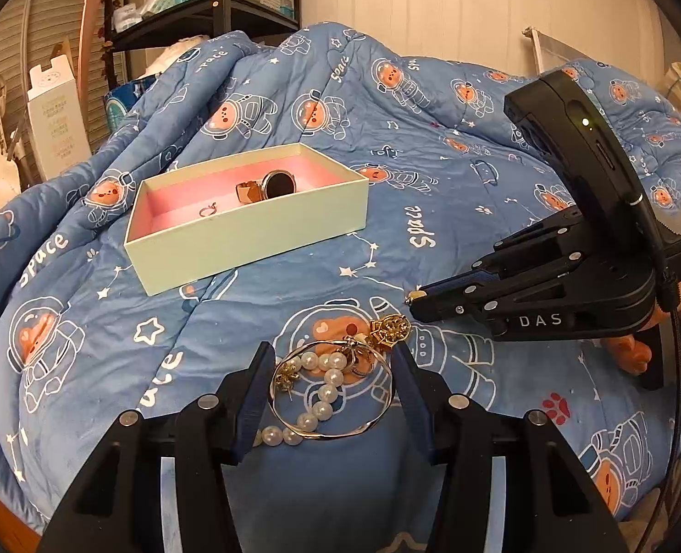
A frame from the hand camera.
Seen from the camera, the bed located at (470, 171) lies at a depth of 37.4 centimetres.
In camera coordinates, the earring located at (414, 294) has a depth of 18.5 centimetres.
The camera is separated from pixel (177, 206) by 28.4 centimetres.
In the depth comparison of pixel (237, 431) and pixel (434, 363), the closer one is pixel (237, 431).
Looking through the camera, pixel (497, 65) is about 94.8 centimetres away.
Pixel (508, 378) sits 13.2 centimetres from the camera.
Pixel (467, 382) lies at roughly 13.2 centimetres from the camera.
